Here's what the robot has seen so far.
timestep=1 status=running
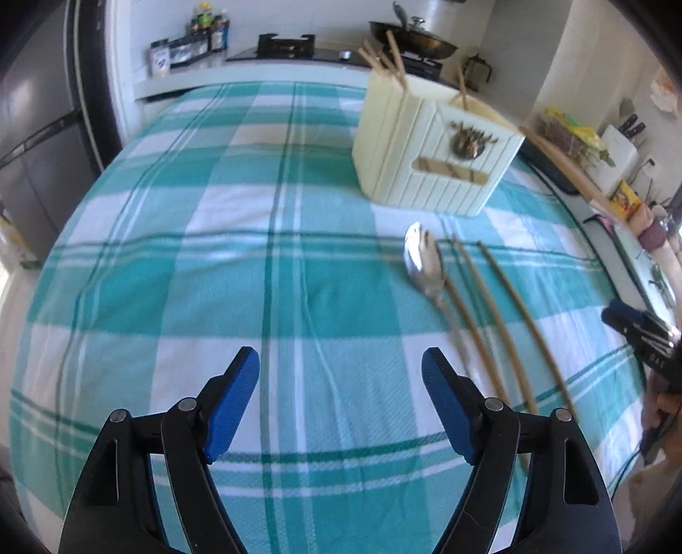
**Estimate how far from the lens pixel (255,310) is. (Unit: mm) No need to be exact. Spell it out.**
one hundred eighty millimetres

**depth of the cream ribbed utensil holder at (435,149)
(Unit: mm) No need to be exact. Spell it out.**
two hundred eleven millimetres

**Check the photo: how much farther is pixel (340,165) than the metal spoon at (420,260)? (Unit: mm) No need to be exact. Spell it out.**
ninety-one millimetres

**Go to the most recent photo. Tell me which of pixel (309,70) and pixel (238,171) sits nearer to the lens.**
pixel (238,171)

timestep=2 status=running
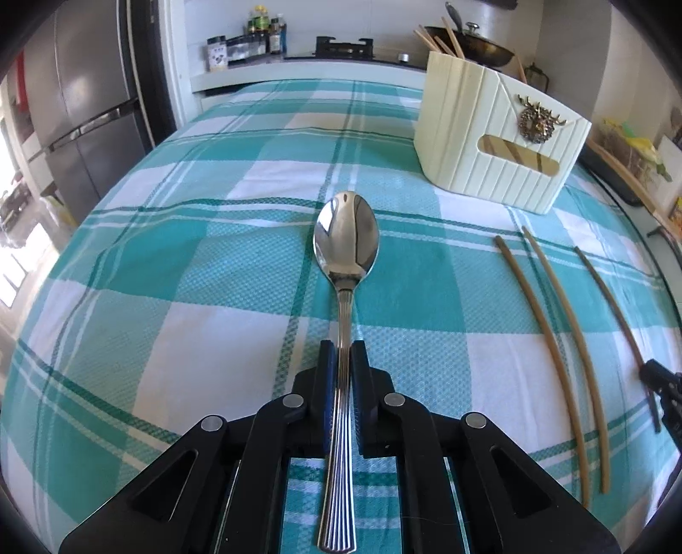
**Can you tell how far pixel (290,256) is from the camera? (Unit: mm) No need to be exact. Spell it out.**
one hundred sixty-four millimetres

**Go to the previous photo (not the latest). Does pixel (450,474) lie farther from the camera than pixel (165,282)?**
no

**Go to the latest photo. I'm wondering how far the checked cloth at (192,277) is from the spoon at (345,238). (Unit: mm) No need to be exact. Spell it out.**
one hundred one millimetres

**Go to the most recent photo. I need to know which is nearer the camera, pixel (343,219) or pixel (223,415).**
pixel (223,415)

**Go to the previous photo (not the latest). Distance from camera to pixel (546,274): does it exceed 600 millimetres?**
no

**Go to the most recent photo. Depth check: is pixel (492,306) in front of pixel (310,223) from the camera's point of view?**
yes

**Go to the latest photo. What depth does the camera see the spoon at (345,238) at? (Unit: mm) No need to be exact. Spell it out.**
one hundred fifty-six millimetres

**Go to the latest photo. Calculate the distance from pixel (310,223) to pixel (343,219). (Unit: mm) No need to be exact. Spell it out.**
thirty-four millimetres

